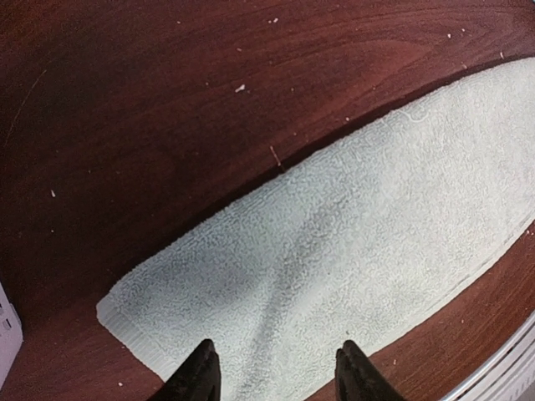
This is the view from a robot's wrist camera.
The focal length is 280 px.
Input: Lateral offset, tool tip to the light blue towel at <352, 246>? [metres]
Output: Just about 0.041 metres to the right.
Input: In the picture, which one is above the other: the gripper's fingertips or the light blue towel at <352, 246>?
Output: In the picture, the light blue towel at <352, 246> is above the gripper's fingertips.
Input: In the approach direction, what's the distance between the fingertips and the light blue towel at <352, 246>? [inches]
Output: About 2.5 inches, forward only.
